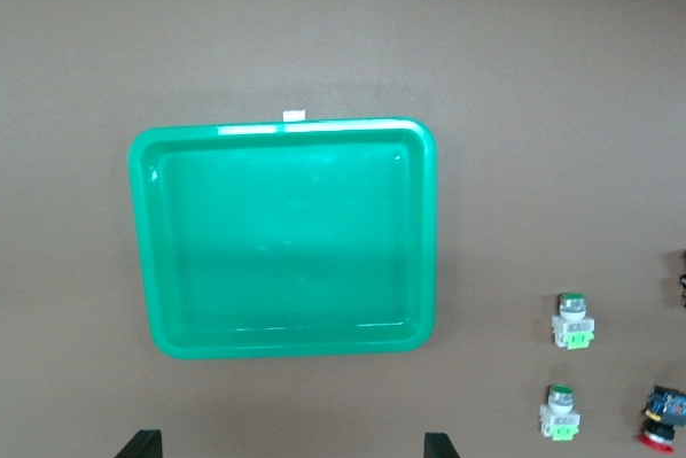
Query: please estimate depth for the green tray at (286, 127)
Result: 469 mm
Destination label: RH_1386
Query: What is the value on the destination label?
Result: RH_1386
Query: To grab the green tray at (286, 127), do I steer left or right?
Result: left
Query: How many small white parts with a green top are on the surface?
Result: Two
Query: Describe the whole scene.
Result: An empty green plastic tray sits on a plain greyish-brown surface. To its right are small parts, some white and green and one dark with a red end, with another dark item cut off at the right edge. Two dark gripper tips show at the bottom of the view.
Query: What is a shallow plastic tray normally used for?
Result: It is normally used for holding or carrying items and keeping them together.
